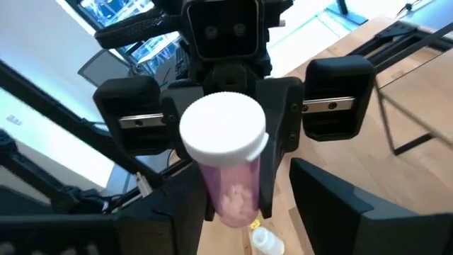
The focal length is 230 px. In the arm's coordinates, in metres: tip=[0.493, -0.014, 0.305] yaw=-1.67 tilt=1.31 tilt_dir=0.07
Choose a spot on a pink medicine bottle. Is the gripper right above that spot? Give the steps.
Pink medicine bottle: at (222, 123)
Going straight down, the gripper lands at: (255, 169)
Offset right in the image ≈ 0.010 m, after correcting for the viewing angle (in raw pixels, the point is left of the landing spot)
Offset up in the image ≈ -0.017 m, after correcting for the viewing angle (in raw pixels, the point is above the landing spot)
Image right, in the arm's axes = (cos(yaw), sin(yaw)) = (cos(-1.67), sin(-1.67)) = (-0.099, -0.995)
Image up, in the arm's axes = (-sin(yaw), cos(yaw)) = (0.995, -0.099)
Move = offset right * image right + offset up * image up = 0.010 * (-0.099, -0.995) + (-0.017) * (0.995, -0.099) = (-0.018, -0.008) m
Goal = tip + move = (0.493, -0.014) + (-0.018, -0.008) = (0.475, -0.022) m
Distance to move = sqrt((-0.018)^2 + (-0.008)^2) = 0.01970 m
Lined up (within 0.02 m)? 0.01970 < 0.02, so yes
